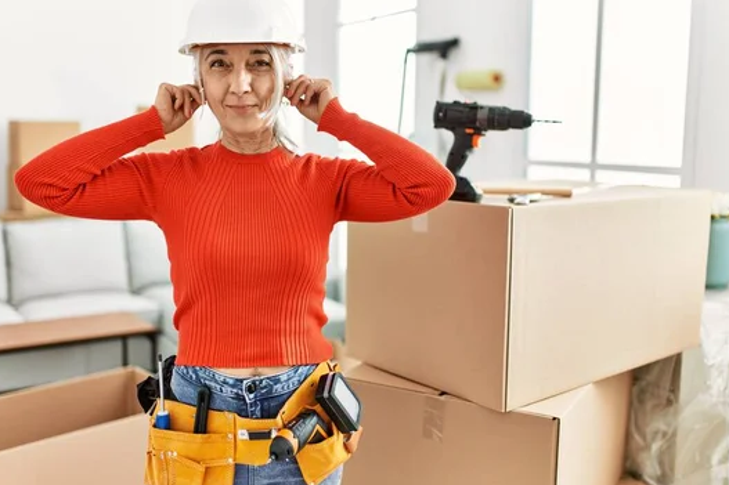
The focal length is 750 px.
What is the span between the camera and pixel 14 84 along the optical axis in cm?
403

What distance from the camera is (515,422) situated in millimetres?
1372

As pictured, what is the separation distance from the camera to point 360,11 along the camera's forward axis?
3563 millimetres

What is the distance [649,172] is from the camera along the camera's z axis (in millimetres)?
2184

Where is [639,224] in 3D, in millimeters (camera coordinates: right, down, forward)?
(544, -36, 1494)

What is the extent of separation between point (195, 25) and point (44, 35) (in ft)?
11.2

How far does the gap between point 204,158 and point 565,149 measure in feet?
5.21

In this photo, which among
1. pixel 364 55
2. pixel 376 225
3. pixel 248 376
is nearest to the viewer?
pixel 248 376

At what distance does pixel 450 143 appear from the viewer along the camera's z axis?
9.39 ft

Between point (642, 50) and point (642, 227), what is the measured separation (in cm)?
91

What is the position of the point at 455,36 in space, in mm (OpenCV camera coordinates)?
(338, -764, 2786)

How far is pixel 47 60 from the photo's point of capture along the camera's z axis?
4.10m

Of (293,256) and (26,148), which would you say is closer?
(293,256)

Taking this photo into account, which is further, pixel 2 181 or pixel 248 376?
pixel 2 181

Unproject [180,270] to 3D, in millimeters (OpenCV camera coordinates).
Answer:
(-275, 41, 1126)

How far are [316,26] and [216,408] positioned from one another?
3017mm

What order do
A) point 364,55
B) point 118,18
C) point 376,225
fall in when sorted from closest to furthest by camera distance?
point 376,225
point 364,55
point 118,18

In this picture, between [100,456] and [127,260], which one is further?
[127,260]

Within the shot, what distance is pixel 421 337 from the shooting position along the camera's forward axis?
4.85 ft

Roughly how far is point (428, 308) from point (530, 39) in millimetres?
1408

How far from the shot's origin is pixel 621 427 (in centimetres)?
170

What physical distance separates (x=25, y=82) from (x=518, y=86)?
2.81 m

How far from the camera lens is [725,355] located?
1.65 m
